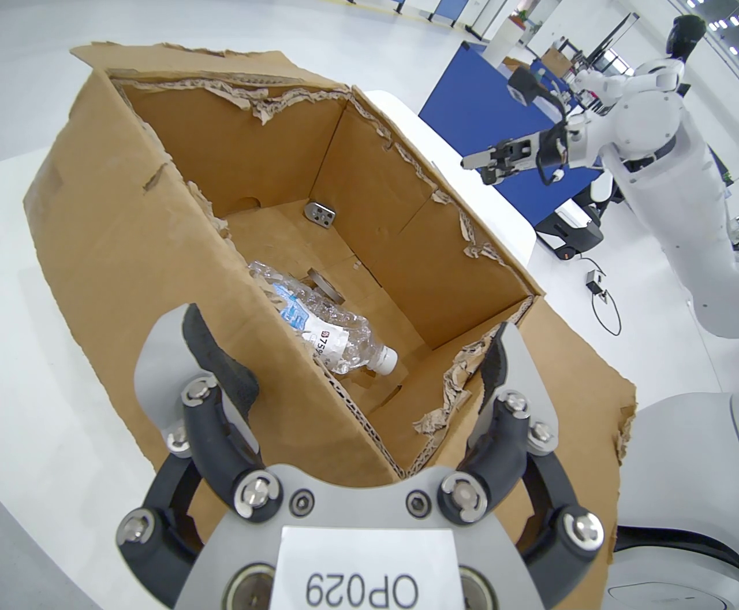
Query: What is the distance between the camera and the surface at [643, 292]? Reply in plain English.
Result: The surface at [643, 292] is at a depth of 3.007 m.
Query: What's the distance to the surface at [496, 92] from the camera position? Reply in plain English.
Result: By my estimate, the surface at [496, 92] is 0.874 m from the camera.
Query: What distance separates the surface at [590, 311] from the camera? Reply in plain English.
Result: The distance between the lens and the surface at [590, 311] is 2.180 m.
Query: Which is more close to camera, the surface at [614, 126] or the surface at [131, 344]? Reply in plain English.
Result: From the camera's viewpoint, the closer of the surface at [614, 126] and the surface at [131, 344] is the surface at [131, 344].
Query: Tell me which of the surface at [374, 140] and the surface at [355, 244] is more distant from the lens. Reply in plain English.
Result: Seen from the camera, of the surface at [374, 140] and the surface at [355, 244] the further one is the surface at [355, 244].
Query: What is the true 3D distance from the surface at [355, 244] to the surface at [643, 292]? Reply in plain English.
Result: From the surface at [355, 244] to the surface at [643, 292] it is 4.222 m.
